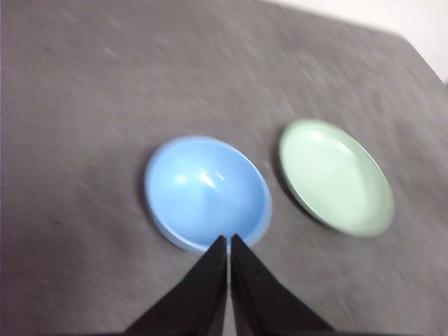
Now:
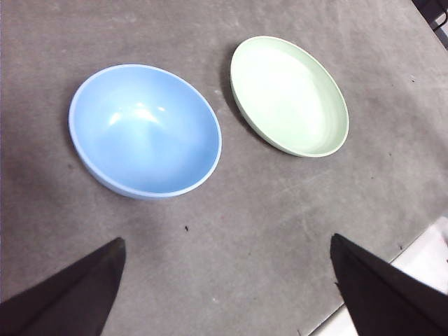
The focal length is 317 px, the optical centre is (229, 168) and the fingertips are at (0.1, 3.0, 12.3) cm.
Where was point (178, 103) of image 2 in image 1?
[235, 173]
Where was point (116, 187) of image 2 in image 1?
[175, 238]
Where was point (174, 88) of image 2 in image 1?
[233, 160]
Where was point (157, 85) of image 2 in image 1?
[219, 157]
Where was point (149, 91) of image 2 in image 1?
[212, 160]
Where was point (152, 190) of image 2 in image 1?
[202, 244]
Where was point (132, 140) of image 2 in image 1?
[193, 200]
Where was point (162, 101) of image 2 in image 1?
[222, 170]
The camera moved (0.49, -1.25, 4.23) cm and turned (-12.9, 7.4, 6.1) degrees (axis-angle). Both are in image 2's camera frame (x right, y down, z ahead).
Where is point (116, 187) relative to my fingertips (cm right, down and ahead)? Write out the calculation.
In image 1: (175, 238)
Lens distortion: small
Corrected for the turn = (175, 238) rotated by (12.9, -7.4, -6.1) degrees = (138, 174)
Shift in x = 138 - 116 = 22 px
Pixels from centre = 138 - 229 = -91 px
Depth = (focal length · move right - pixels from centre · move ahead) / shift = (317 · 0.49 - (-91) · 4.23) / 22 = (155.33 - (-384.93)) / 22 = 540.26 / 22 = 24.6 cm
Right of the camera = (x - centre x) · depth / focal length = (116 - 229) · 24.6 / 317 = -8.8 cm
Down from the camera = (y - centre y) · depth / focal length = (187 - 168) · 24.6 / 317 = 1.5 cm
Offset = (right, down, depth) - fingertips = (-8.8, 1.5, 24.6) - (0.1, 3.0, 12.3) = (-8.9, -1.5, 12.3) cm
Between the fingers? no
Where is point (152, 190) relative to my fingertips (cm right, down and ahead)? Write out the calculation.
In image 1: (202, 244)
Lens distortion: small
Corrected for the turn = (202, 244) rotated by (12.9, -7.4, -6.1) degrees = (166, 177)
Shift in x = 166 - 152 = 14 px
Pixels from centre = 166 - 229 = -63 px
Depth = (focal length · move right - pixels from centre · move ahead) / shift = (317 · 0.49 - (-63) · 4.23) / 14 = (155.33 - (-266.49)) / 14 = 421.82 / 14 = 30.1 cm
Right of the camera = (x - centre x) · depth / focal length = (152 - 229) · 30.1 / 317 = -7.3 cm
Down from the camera = (y - centre y) · depth / focal length = (190 - 168) · 30.1 / 317 = 2.1 cm
Offset = (right, down, depth) - fingertips = (-7.3, 2.1, 30.1) - (0.1, 3.0, 12.3) = (-7.4, -0.9, 17.8) cm
Between the fingers? no
